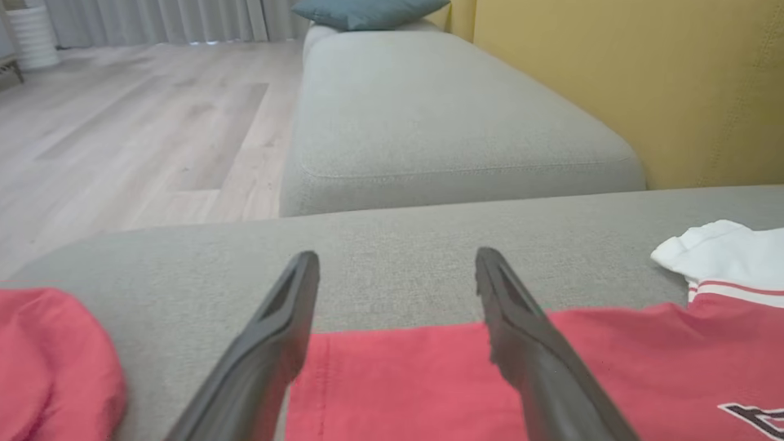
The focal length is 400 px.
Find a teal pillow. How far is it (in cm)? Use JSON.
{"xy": [378, 4], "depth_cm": 148.6}
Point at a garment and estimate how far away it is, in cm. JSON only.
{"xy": [759, 380], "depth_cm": 21.7}
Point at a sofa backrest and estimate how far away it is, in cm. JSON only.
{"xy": [715, 28], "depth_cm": 52.1}
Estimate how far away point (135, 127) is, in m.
1.624
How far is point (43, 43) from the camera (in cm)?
246.6
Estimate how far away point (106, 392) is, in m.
0.198
